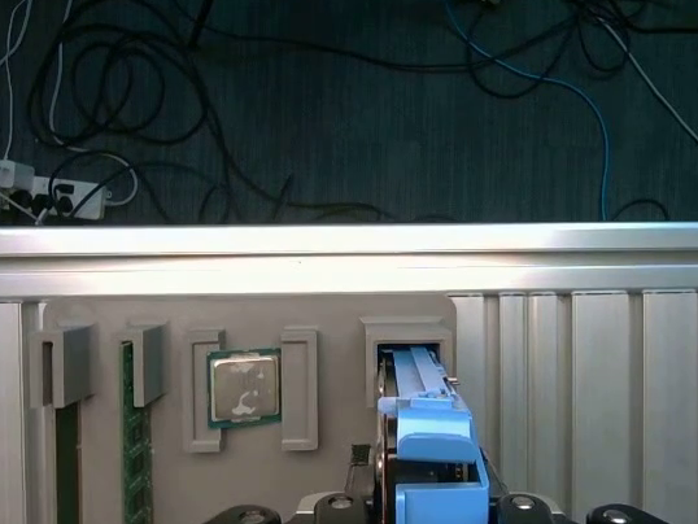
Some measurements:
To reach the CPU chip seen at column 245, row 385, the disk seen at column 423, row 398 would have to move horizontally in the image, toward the left.
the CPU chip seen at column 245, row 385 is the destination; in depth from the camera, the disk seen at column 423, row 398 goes farther
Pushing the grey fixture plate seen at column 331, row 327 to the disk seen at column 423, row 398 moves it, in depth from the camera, closer
